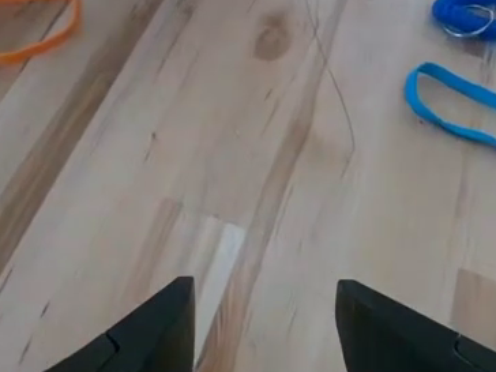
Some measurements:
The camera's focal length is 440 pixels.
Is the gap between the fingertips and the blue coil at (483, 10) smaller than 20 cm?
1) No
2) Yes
1) No
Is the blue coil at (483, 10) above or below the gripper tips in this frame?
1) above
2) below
1) above
